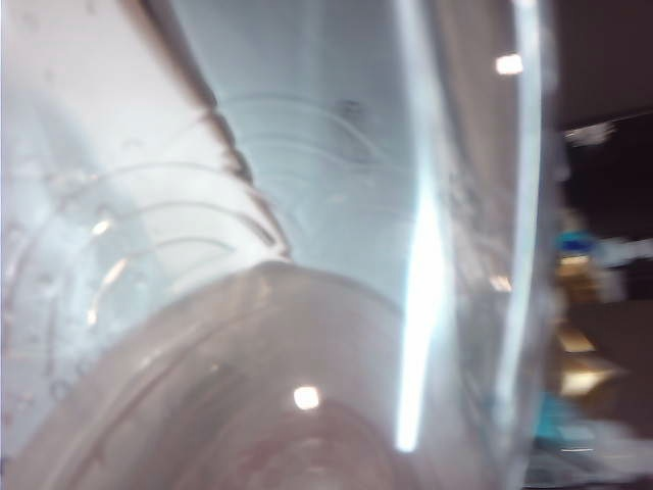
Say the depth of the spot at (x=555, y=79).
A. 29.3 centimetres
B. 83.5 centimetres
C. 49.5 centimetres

C.

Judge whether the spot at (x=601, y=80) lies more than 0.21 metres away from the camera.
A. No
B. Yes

B.

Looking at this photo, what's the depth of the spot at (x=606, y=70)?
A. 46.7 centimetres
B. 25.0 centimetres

A.

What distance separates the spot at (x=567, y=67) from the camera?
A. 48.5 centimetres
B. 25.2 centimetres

A.

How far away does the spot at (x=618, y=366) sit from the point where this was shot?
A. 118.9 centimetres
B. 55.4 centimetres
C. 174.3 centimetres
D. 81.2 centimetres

B.

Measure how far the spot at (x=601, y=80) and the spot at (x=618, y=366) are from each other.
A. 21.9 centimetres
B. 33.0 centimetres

B.

